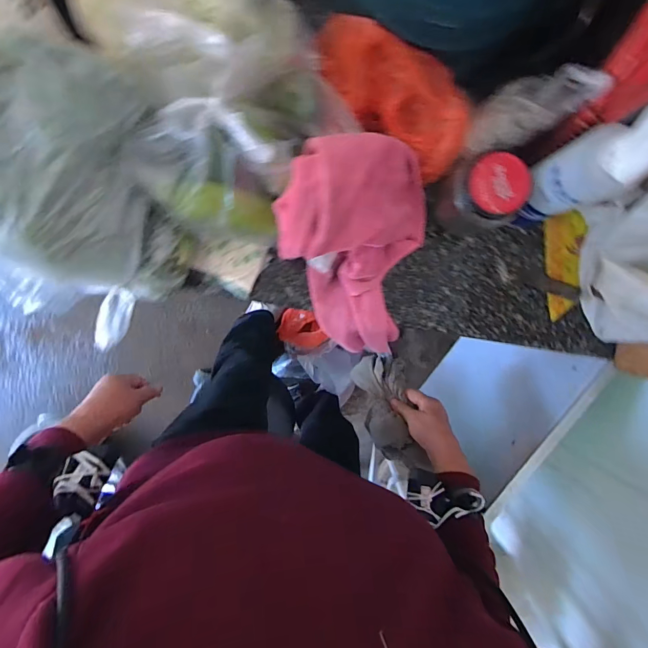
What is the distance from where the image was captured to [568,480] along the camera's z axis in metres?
0.749

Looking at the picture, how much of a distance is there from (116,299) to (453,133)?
0.443 m

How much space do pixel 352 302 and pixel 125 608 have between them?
1.290ft

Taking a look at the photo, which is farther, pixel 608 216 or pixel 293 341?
pixel 293 341

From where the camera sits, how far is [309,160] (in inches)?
14.46

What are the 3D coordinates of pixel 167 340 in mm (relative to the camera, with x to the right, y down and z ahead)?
(-511, 53, 1278)

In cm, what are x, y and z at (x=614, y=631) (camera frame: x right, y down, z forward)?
(46.7, 49.4, 62.8)

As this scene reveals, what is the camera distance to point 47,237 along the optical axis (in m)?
0.358

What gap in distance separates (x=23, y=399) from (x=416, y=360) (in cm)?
132.1

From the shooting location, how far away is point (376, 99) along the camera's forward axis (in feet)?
1.487

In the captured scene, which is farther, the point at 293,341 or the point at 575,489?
the point at 293,341

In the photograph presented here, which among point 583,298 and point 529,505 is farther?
point 529,505

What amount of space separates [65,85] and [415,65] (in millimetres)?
329

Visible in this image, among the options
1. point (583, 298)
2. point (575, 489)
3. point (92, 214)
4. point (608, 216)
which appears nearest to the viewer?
point (92, 214)

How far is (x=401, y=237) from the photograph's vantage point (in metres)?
0.501

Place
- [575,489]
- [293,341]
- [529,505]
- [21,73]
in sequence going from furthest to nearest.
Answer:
1. [293,341]
2. [529,505]
3. [575,489]
4. [21,73]

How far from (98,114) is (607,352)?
0.674m

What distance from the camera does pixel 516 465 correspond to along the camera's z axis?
65.5 cm

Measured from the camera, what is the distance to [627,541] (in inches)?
24.48

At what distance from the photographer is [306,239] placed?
400mm

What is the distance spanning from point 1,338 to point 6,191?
1244 mm

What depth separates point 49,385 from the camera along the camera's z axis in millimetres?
1293

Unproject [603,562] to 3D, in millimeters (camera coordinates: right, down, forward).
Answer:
(473, 403, 661)
